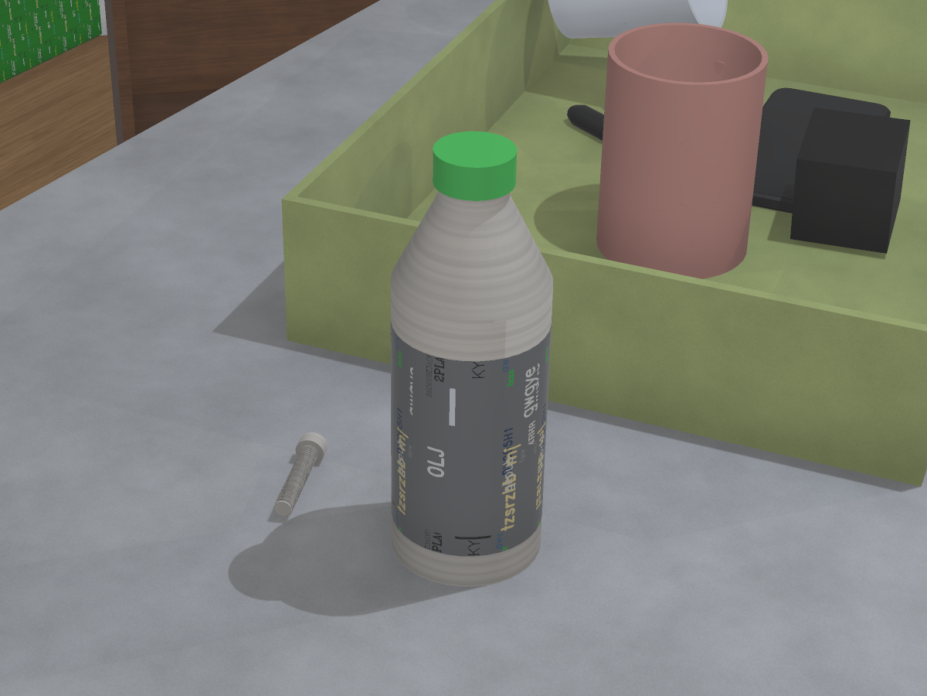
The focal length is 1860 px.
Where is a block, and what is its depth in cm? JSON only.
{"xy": [849, 179], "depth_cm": 93.3}
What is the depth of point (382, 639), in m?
0.70
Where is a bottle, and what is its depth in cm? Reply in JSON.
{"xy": [470, 374], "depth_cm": 67.7}
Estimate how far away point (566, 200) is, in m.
1.01
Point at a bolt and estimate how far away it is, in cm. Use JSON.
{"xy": [300, 471], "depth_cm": 77.6}
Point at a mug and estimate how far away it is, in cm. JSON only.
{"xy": [680, 148], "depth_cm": 89.5}
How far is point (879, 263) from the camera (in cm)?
95.2
